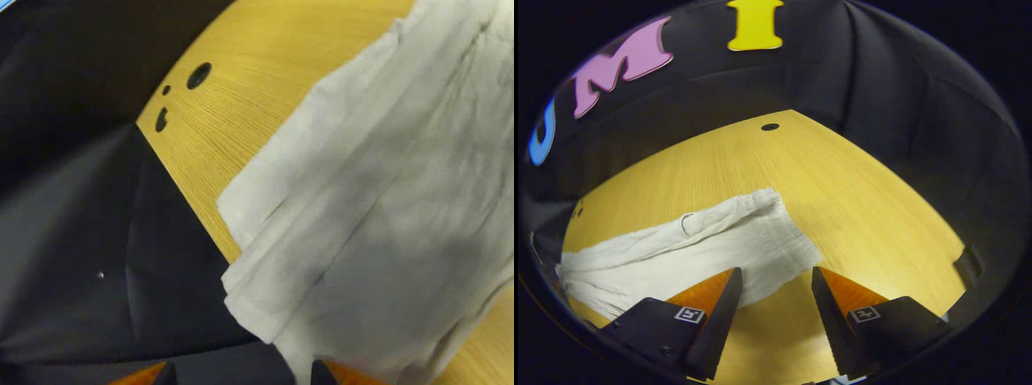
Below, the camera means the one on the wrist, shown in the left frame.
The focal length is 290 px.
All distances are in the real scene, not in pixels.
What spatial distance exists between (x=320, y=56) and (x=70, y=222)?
0.497 m

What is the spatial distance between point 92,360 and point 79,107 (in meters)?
0.495

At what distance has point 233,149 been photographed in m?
0.287

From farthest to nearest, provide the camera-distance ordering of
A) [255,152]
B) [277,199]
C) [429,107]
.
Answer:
[255,152] > [277,199] > [429,107]

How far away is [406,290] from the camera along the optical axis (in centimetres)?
13.7

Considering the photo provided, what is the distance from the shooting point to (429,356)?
0.114 meters

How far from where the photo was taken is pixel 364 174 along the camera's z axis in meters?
0.171

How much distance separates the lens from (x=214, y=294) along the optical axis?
1.680 feet

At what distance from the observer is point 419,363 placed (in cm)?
11.5

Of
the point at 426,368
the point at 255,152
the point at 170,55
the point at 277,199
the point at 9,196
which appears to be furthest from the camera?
the point at 170,55

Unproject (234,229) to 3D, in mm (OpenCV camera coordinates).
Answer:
(-19, 35, 237)

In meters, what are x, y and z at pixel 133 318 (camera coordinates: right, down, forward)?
(-0.240, 0.268, 0.455)

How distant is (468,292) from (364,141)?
0.404ft

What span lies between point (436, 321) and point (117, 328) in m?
0.532

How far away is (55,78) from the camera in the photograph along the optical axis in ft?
1.095

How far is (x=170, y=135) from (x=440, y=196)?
1.167 ft

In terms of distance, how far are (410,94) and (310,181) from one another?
102 millimetres

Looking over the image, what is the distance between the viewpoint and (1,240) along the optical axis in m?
0.350

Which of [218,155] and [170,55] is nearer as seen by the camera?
[218,155]

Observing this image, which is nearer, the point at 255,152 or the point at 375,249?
the point at 375,249

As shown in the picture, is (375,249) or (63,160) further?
(63,160)

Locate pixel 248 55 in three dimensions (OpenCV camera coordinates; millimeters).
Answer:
(-8, -209, 335)

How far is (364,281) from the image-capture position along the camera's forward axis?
0.511 feet
